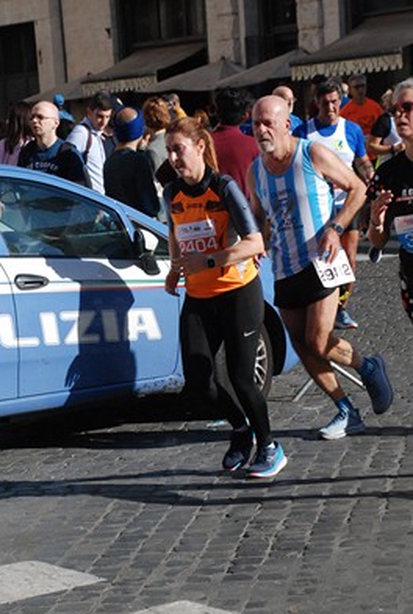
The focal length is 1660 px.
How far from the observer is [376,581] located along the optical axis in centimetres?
600

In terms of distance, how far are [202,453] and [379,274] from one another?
923cm

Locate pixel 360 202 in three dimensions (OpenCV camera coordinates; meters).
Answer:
(0.76, -0.52, 8.24)

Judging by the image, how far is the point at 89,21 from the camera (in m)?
38.4

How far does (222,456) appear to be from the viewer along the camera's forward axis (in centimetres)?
849

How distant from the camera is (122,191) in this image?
11.6 meters

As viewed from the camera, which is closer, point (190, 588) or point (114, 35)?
point (190, 588)

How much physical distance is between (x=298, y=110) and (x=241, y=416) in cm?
2509

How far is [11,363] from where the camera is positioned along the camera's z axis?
8.51m

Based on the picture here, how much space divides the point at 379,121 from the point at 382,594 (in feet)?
34.7

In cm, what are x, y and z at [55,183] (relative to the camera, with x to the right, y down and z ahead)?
(-84, -68, 920)

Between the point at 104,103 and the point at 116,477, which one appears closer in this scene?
the point at 116,477

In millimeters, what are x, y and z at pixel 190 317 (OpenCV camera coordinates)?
(-80, 53, 8049)

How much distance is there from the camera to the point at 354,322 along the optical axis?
1344 cm

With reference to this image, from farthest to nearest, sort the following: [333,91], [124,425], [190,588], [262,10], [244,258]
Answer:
1. [262,10]
2. [333,91]
3. [124,425]
4. [244,258]
5. [190,588]

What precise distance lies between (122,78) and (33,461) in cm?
2779

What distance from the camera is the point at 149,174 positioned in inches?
452

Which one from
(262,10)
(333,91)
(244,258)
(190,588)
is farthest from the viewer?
(262,10)

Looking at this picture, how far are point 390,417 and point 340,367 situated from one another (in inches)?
38.5

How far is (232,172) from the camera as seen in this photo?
37.1 feet

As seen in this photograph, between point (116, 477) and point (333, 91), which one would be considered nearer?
point (116, 477)

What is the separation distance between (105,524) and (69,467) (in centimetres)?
132

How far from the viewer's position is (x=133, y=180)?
1156 cm
